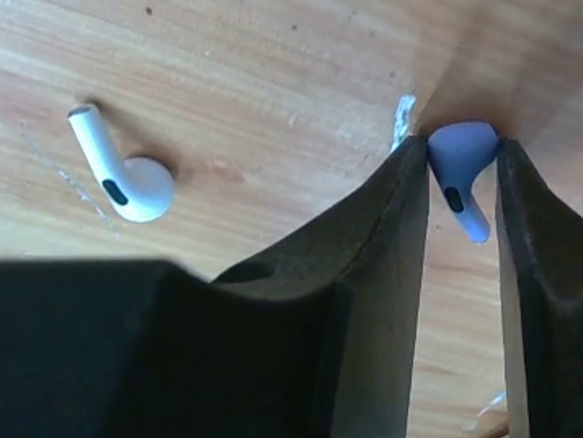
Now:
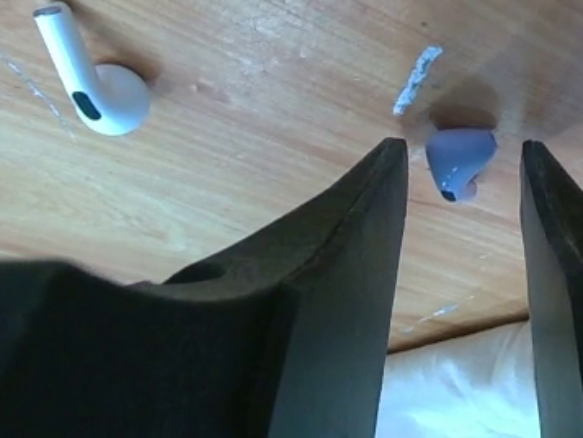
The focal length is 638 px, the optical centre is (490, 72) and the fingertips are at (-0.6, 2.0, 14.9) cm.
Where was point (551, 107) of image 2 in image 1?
[531, 141]
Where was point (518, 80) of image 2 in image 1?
[492, 118]
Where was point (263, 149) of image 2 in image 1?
[281, 226]
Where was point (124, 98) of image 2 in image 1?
[150, 185]
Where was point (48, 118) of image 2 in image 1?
[96, 222]
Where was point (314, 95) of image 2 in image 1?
[314, 162]
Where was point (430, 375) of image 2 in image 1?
out of view
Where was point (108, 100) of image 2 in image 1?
[134, 186]
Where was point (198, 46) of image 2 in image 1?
[207, 128]
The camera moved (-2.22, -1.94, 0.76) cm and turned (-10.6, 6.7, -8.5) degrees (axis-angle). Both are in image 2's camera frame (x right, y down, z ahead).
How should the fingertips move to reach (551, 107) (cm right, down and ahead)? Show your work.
Match in image 1: (531, 141)
Lens distortion: small
Without the rotation = (531, 141) rotated by (10.6, -6.7, 8.5) degrees = (454, 23)
Parallax in x = 454 − 551 = -97 px
Pixels from centre = 454 − 490 = -36 px
Depth = (focal length × move right − pixels from centre × move ahead) ÷ parallax = (638 × (-2.22) − (-36) × 0.76) ÷ (-97) = (-1416.36 − (-27.36)) ÷ (-97) = -1389 ÷ (-97) = 14.3 cm
Right of the camera = (x − centre x) × depth ÷ focal length = (551 − 490) × 14.3 ÷ 638 = 1.4 cm
Down from the camera = (y − centre y) × depth ÷ focal length = (107 − 72) × 14.3 ÷ 638 = 0.8 cm
From the fingertips = (right, down, depth) − fingertips = (1.4, 0.8, 14.3) − (-0.6, 2.0, 14.9) = (2.0, -1.2, -0.6) cm
Would the fingertips close on that exact spot? maybe
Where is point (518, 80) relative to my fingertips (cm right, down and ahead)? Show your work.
Match in image 1: (492, 118)
Lens distortion: small
Without the rotation = (492, 118) rotated by (10.6, -6.7, 8.5) degrees = (419, -6)
Parallax in x = 419 − 518 = -99 px
Pixels from centre = 419 − 490 = -71 px
Depth = (focal length × move right − pixels from centre × move ahead) ÷ parallax = (638 × (-2.22) − (-71) × 0.76) ÷ (-99) = (-1416.36 − (-53.96)) ÷ (-99) = -1362.4 ÷ (-99) = 13.8 cm
Right of the camera = (x − centre x) × depth ÷ focal length = (518 − 490) × 13.8 ÷ 638 = 0.6 cm
Down from the camera = (y − centre y) × depth ÷ focal length = (80 − 72) × 13.8 ÷ 638 = 0.2 cm
From the fingertips = (right, down, depth) − fingertips = (0.6, 0.2, 13.8) − (-0.6, 2.0, 14.9) = (1.2, -1.8, -1.1) cm
Would the fingertips close on that exact spot? no
